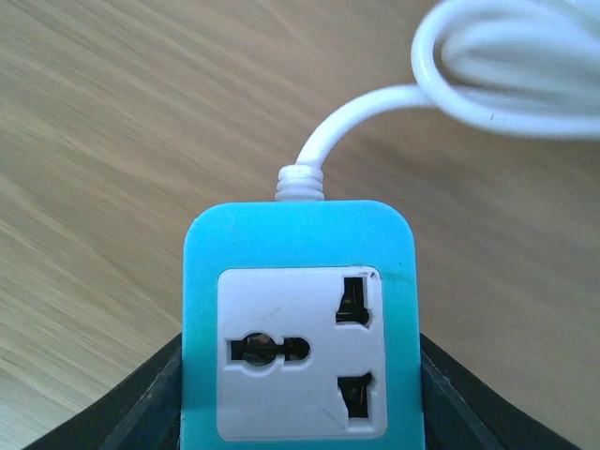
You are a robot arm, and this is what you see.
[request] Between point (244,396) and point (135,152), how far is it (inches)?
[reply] 3.8
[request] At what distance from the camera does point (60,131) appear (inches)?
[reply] 5.2
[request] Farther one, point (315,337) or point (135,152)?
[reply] point (135,152)
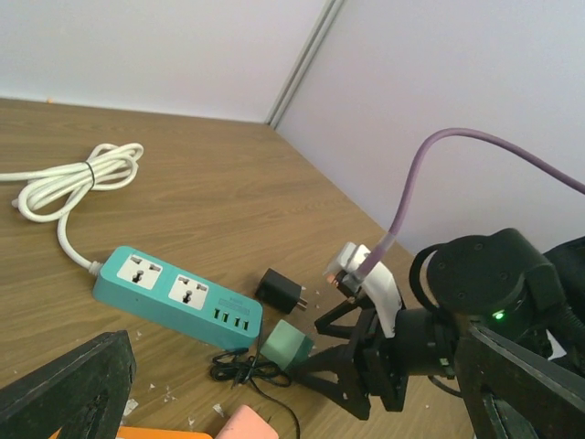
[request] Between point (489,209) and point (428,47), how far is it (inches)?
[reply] 13.5
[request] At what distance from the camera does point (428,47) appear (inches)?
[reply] 27.9
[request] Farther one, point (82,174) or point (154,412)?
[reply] point (82,174)
